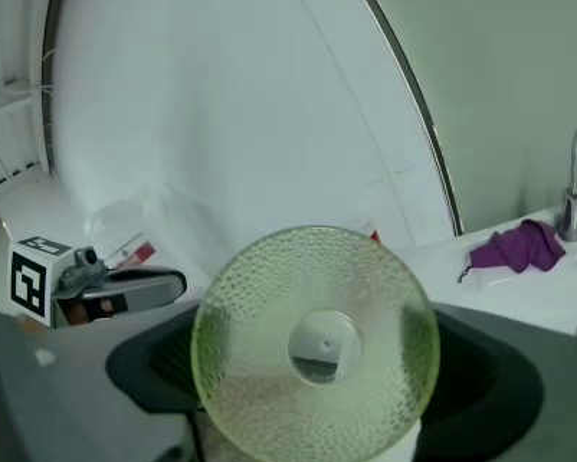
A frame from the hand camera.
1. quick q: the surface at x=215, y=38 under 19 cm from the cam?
Nope
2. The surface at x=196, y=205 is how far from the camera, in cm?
It's roughly 78.0 cm from the lens.
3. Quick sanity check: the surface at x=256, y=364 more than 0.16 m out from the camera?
Nope
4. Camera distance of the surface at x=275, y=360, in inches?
4.1 in from the camera.
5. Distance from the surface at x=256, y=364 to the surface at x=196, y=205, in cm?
Somewhere around 76.9 cm.
